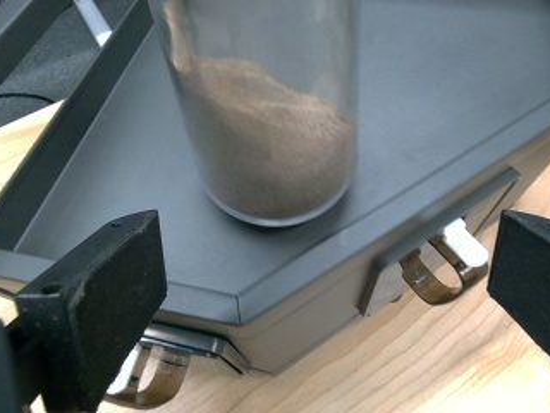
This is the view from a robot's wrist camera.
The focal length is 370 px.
The image puts the point at (x=399, y=331) at a depth of 10.1 inches.
Of the point at (x=458, y=45) and the point at (x=177, y=320), the more remote from the camera is the point at (x=458, y=45).
Between the point at (x=437, y=396) and the point at (x=26, y=90), the nearer to the camera turns out to be the point at (x=437, y=396).
From the camera, the point at (x=538, y=119) is more distant than the point at (x=535, y=286) by 3.0 inches.
The estimated distance from the point at (x=26, y=90) to the point at (x=437, y=396) is 70.3 inches.
